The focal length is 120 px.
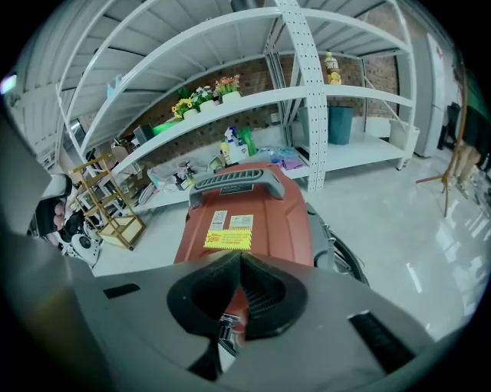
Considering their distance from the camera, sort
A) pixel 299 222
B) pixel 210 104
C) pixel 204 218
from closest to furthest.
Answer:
pixel 299 222
pixel 204 218
pixel 210 104

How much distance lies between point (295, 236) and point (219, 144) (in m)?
1.209

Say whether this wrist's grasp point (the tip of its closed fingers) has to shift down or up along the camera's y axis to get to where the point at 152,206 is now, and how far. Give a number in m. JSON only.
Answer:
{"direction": "down", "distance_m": 0.046}

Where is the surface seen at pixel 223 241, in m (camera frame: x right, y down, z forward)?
(-0.024, 0.057, 0.136)

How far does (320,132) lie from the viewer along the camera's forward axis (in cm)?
47.7

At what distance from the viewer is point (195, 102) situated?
1.939 feet

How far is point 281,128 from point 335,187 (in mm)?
728

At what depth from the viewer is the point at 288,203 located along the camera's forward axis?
15.2 centimetres

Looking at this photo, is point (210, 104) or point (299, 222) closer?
point (299, 222)

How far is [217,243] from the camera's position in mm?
136

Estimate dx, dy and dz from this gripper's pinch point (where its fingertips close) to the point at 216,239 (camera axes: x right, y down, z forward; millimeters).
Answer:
(-25, 3, 34)

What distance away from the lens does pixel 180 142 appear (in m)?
1.166

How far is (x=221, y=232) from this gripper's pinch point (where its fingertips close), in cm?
4.4

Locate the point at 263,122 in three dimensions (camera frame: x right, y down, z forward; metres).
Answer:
(0.209, -0.710, 1.013)

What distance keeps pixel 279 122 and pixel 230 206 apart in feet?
3.798

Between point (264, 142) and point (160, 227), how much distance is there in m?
1.276

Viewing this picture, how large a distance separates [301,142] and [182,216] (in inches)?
51.47

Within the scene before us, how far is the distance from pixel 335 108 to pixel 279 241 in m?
0.996

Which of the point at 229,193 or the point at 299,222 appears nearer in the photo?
the point at 299,222

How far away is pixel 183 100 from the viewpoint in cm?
61.4

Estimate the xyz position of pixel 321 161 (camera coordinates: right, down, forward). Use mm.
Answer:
(452, -192, 576)

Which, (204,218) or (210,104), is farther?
(210,104)

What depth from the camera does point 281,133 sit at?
40.53 inches

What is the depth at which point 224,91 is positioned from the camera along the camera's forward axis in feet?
1.839

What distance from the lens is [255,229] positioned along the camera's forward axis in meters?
0.137

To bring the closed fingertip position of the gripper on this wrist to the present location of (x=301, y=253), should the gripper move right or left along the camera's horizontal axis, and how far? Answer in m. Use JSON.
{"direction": "right", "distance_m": 0.080}

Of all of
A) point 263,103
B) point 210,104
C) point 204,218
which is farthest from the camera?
point 210,104
